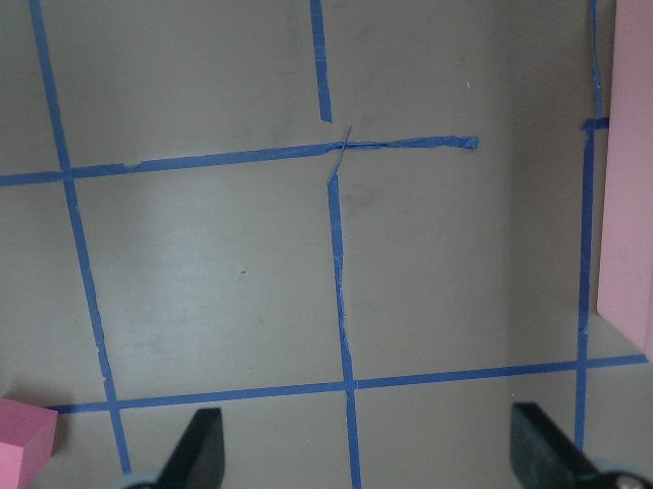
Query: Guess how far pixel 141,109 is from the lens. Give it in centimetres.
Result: That's 42.4 centimeters.
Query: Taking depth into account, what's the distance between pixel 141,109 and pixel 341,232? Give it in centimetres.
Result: That's roughly 21.2 centimeters.
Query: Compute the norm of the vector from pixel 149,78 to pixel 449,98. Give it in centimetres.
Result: I get 26.7 centimeters.
